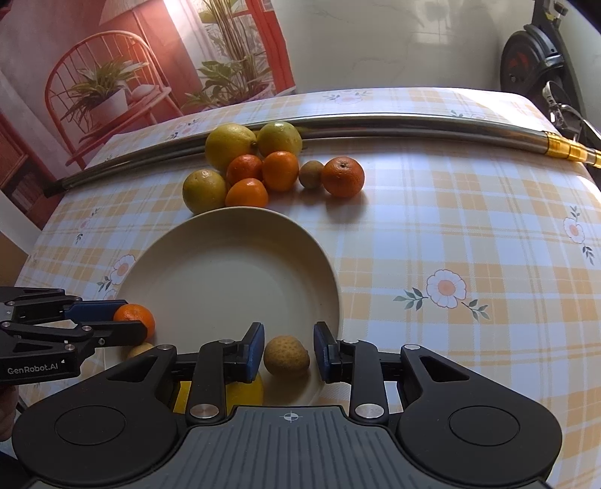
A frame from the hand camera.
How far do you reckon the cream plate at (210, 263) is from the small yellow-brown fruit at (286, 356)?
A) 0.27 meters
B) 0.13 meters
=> B
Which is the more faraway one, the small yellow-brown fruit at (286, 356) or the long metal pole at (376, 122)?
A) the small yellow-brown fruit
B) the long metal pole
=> B
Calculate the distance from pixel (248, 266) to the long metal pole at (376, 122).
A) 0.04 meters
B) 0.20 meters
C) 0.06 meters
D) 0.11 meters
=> B
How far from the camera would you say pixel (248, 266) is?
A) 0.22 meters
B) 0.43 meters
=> A
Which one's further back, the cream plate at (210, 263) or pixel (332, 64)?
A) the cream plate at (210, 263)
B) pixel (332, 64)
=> B
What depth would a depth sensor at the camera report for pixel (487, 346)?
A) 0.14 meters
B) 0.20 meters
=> A
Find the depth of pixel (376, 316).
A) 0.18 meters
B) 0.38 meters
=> A
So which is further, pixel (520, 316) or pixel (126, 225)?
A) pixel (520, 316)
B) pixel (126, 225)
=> B
